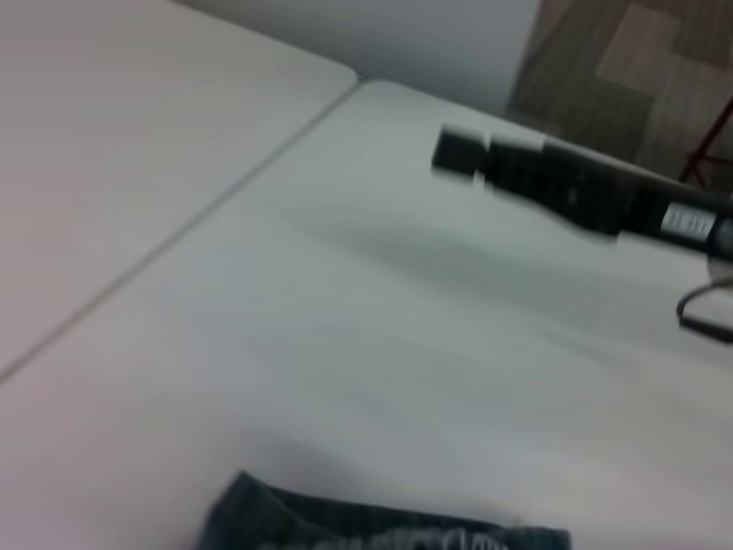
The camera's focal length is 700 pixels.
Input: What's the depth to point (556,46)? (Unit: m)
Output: 2.296 m
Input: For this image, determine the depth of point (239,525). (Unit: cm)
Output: 31.9 cm
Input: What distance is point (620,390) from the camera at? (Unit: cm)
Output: 43.9 cm
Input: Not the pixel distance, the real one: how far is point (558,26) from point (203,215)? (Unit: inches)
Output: 87.4 in
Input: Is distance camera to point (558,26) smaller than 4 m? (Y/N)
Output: Y
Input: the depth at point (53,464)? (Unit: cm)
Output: 34.7 cm
